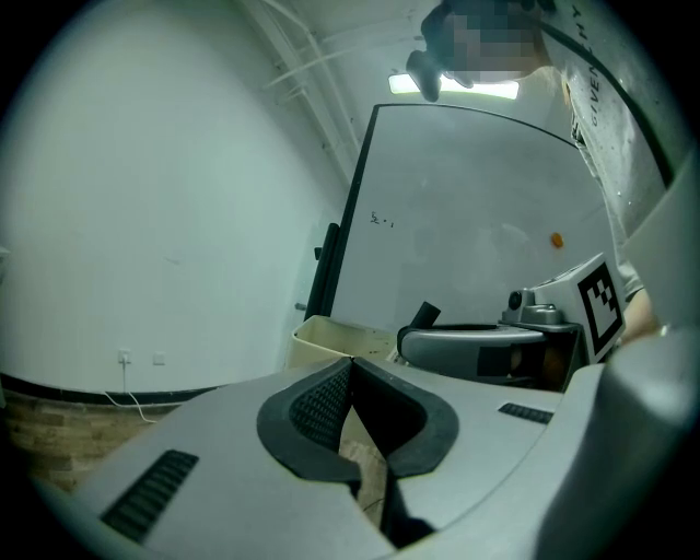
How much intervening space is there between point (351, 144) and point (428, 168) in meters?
2.514

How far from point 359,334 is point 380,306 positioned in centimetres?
6.9

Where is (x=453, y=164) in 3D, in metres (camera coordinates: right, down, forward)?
(0.234, -0.257, 0.291)

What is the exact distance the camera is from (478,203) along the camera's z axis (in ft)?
0.835

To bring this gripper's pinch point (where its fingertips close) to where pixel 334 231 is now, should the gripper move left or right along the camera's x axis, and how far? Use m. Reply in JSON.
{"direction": "left", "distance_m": 0.036}

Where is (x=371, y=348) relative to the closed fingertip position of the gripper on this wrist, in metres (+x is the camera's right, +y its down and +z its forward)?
(0.018, 0.029, 0.074)

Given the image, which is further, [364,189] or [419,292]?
[364,189]

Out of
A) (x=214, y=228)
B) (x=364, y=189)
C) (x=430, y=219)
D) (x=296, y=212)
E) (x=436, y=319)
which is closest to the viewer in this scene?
(x=436, y=319)

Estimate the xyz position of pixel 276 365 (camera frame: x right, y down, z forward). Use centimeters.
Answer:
(-93.9, 112.6, 186.9)

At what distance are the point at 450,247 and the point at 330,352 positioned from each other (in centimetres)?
24.3

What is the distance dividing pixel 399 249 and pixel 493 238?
17.4 centimetres

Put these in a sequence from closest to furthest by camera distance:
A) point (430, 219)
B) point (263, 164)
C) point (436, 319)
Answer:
point (436, 319) < point (430, 219) < point (263, 164)

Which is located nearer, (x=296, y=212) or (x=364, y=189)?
(x=364, y=189)

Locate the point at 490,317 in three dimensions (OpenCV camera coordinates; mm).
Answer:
(214, 60, 202)

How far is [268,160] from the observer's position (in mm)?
1388

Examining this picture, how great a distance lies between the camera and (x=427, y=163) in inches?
12.07

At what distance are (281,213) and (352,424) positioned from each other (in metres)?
1.955

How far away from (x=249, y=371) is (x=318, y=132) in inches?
127.08

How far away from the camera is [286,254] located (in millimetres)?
1847

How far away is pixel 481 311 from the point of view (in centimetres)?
20.8

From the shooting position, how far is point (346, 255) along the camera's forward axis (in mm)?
287

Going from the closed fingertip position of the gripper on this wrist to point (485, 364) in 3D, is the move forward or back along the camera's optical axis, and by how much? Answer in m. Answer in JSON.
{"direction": "back", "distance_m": 0.030}

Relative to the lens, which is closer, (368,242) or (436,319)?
(436,319)

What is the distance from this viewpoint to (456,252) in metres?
0.242

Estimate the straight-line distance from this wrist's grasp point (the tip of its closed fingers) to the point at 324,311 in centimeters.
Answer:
16.1

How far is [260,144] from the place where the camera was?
125.5cm

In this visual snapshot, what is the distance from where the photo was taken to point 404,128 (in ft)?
1.186
